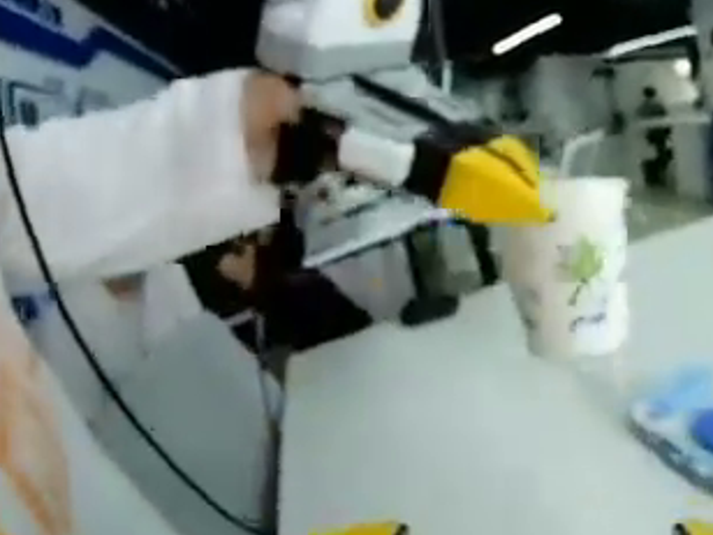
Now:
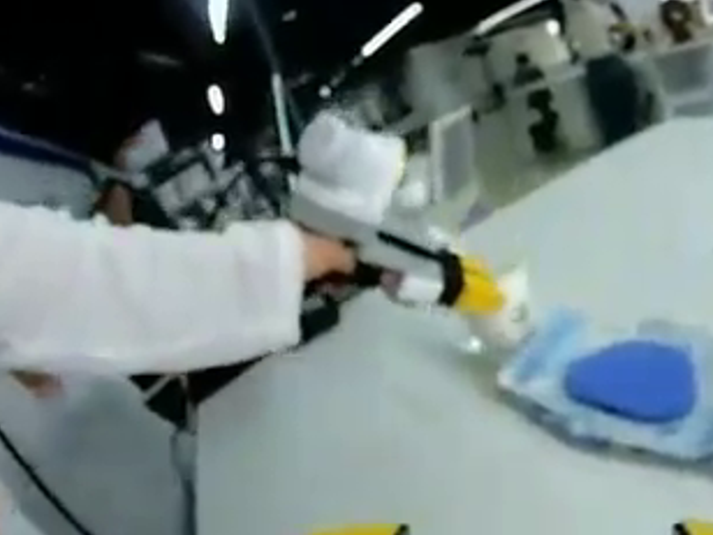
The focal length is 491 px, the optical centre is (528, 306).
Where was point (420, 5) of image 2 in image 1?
[559, 17]
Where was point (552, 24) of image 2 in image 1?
[682, 64]
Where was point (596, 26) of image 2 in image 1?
out of view
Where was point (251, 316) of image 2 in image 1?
moved
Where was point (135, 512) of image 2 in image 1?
[220, 447]
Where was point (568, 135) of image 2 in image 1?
[679, 178]
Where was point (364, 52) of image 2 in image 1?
[495, 49]
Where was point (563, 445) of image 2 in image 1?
[686, 483]
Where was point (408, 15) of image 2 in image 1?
[546, 23]
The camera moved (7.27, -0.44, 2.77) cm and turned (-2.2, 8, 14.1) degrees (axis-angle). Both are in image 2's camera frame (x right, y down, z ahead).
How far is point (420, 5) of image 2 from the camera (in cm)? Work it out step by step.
In image 1: (559, 17)
Lens distortion: too large to triangulate
Depth: about 424.3 cm
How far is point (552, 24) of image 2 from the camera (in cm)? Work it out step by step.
In image 1: (682, 64)
Lens distortion: too large to triangulate
Depth: about 417.8 cm
